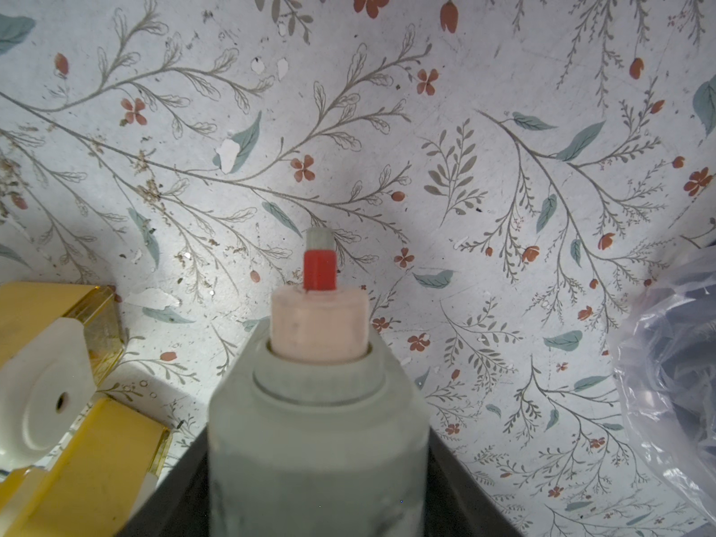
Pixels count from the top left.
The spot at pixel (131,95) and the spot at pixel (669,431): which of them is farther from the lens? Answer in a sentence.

Of the spot at pixel (131,95) and the spot at pixel (669,431), the camera is farther from the spot at pixel (669,431).

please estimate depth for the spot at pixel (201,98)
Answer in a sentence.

The spot at pixel (201,98) appears at a camera distance of 0.14 m.

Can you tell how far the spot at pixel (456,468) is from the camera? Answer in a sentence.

In this image, the depth of the spot at pixel (456,468) is roughly 0.07 m.

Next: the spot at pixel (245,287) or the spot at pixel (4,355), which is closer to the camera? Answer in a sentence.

Of the spot at pixel (245,287) and the spot at pixel (4,355), the shallower in depth is the spot at pixel (4,355).

